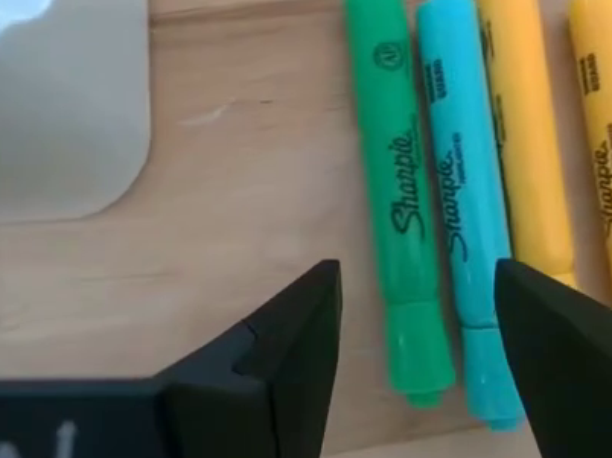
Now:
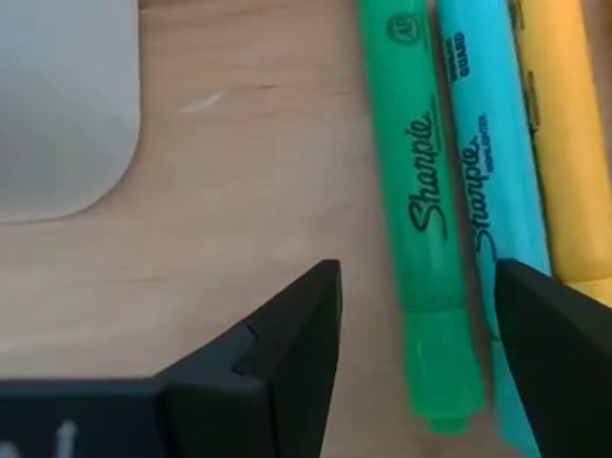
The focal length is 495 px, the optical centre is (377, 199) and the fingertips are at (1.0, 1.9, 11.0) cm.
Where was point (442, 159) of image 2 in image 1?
[421, 171]
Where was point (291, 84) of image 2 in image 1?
[287, 100]
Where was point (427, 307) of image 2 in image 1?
[406, 298]
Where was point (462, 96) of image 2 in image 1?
[439, 116]
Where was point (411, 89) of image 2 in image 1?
[395, 109]
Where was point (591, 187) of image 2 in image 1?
[548, 196]
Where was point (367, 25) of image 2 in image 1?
[356, 51]
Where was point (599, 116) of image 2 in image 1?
[556, 135]
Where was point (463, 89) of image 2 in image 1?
[440, 109]
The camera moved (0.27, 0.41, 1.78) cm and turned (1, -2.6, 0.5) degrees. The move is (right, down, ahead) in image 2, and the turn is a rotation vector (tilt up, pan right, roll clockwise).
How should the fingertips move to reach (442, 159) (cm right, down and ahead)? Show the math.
Same point in image 1: (421, 171)
Lens distortion: small
Corrected for the turn = (421, 171) rotated by (-1, 2.6, -0.5) degrees = (443, 179)
Parallax in y = 179 - 159 = 20 px
Pixels from centre = 179 - 199 = -20 px
Depth = (focal length × move down - pixels from centre × move ahead) / parallax = (495 × 0.41 - (-20) × 1.78) / 20 = (202.95 - (-35.6)) / 20 = 238.55 / 20 = 11.9 cm
Right of the camera = (x - centre x) × depth / focal length = (442 - 377) × 11.9 / 495 = 1.6 cm
Down from the camera = (y - centre y) × depth / focal length = (159 - 199) × 11.9 / 495 = -1.0 cm
Offset = (right, down, depth) - fingertips = (1.6, -1.0, 11.9) - (1.0, 1.9, 11.0) = (0.6, -2.9, 0.9) cm
If I closed now, would that point be between the fingertips? no
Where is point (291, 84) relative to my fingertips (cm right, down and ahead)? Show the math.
Same point in image 1: (287, 100)
Lens distortion: small
Corrected for the turn = (287, 100) rotated by (-1, 2.6, -0.5) degrees = (309, 110)
Parallax in y = 110 - 84 = 26 px
Pixels from centre = 110 - 199 = -89 px
Depth = (focal length × move down - pixels from centre × move ahead) / parallax = (495 × 0.41 - (-89) × 1.78) / 26 = (202.95 - (-158.42)) / 26 = 361.37 / 26 = 13.9 cm
Right of the camera = (x - centre x) × depth / focal length = (291 - 377) × 13.9 / 495 = -2.4 cm
Down from the camera = (y - centre y) × depth / focal length = (84 - 199) × 13.9 / 495 = -3.2 cm
Offset = (right, down, depth) - fingertips = (-2.4, -3.2, 13.9) - (1.0, 1.9, 11.0) = (-3.4, -5.1, 2.9) cm
If I closed now, would that point be between the fingertips? no
